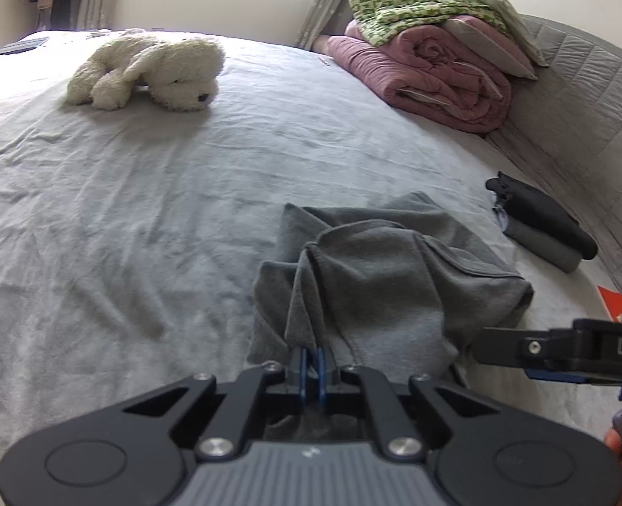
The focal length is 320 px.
Q: how much farther is the bed at (x=120, y=214) compared to the grey garment at (x=383, y=283)
[1] 4cm [2] 2cm [3] 1cm
A: [1]
